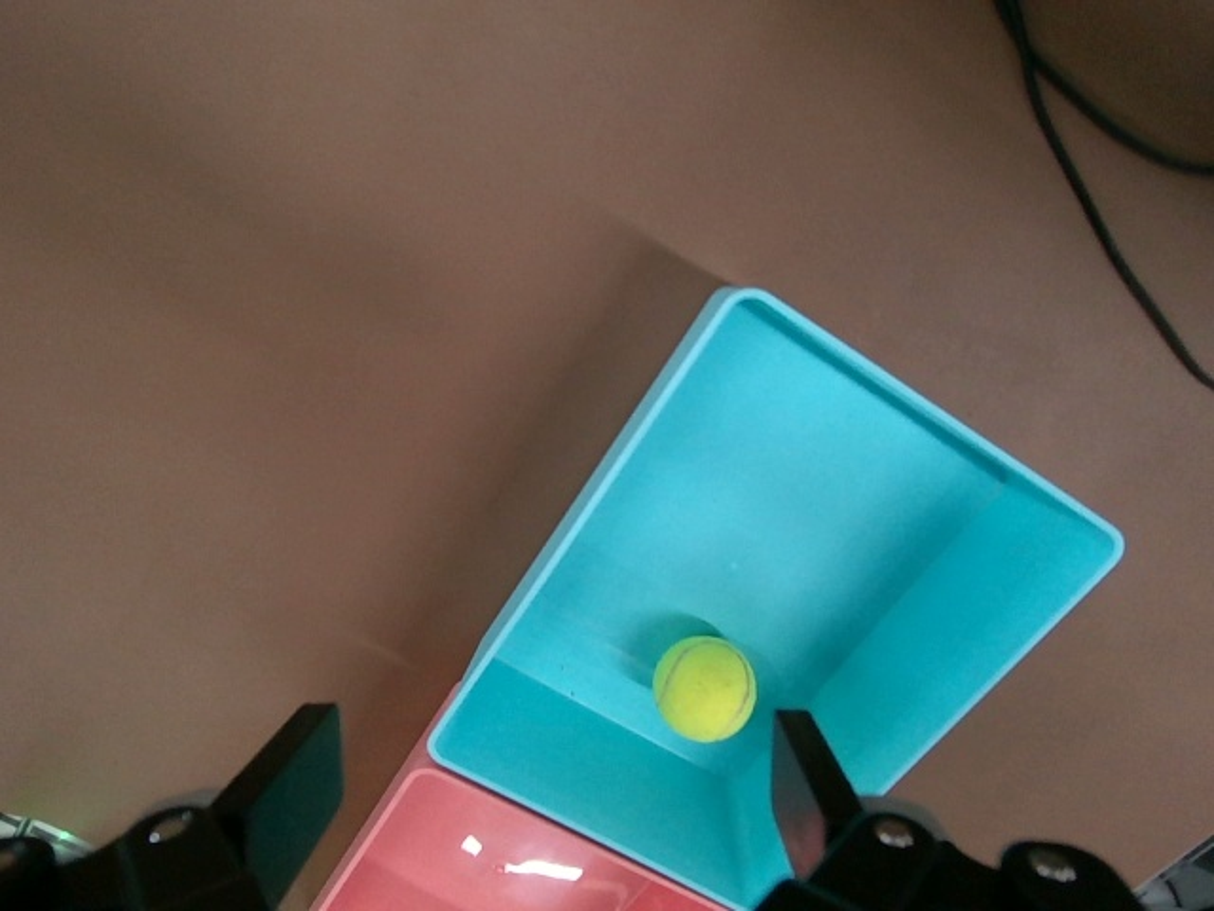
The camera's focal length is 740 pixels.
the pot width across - pot not visible
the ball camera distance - 45 cm
